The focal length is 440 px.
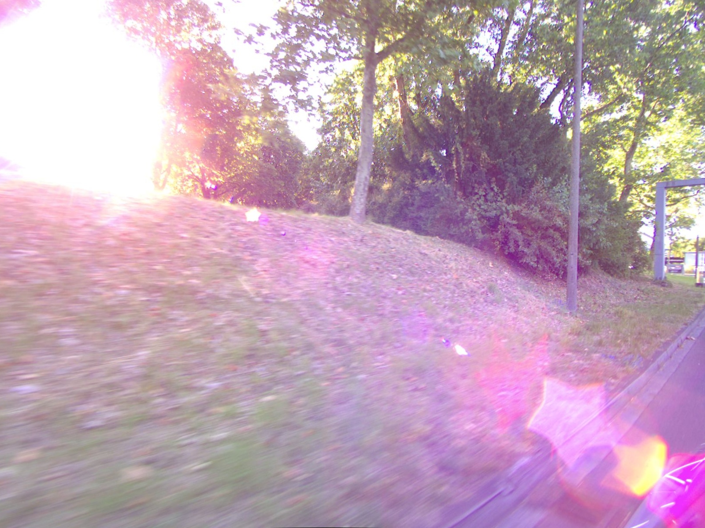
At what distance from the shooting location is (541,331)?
7.94 meters

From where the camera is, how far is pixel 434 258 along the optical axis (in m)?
10.9

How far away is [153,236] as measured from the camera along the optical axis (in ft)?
21.6

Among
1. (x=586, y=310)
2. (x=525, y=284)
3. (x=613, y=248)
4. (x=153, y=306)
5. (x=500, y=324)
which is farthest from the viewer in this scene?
(x=613, y=248)

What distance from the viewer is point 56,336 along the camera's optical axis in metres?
3.96

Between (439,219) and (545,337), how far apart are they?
799 cm

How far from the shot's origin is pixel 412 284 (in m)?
8.85

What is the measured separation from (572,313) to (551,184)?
5.95m

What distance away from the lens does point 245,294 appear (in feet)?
19.6

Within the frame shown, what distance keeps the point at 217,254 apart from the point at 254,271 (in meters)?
0.65

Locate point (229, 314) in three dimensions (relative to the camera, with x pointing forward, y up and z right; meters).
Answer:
(5.36, -0.60, -1.53)

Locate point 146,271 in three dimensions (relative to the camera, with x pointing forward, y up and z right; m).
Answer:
(5.70, -0.10, -2.75)

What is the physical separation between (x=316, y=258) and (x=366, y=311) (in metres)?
1.91

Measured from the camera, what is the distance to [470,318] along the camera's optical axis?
26.7 feet

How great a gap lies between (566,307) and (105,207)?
987 centimetres

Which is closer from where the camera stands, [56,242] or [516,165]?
[56,242]

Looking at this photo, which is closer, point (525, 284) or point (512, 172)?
point (525, 284)

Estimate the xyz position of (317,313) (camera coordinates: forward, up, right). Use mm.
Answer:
(6290, -678, -510)

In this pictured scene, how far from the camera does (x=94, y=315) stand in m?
4.45

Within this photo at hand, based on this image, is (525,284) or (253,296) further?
(525,284)

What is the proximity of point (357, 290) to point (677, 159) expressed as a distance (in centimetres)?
3447

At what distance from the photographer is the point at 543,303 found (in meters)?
10.8

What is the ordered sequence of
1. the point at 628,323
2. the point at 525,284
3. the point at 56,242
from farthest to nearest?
1. the point at 525,284
2. the point at 628,323
3. the point at 56,242
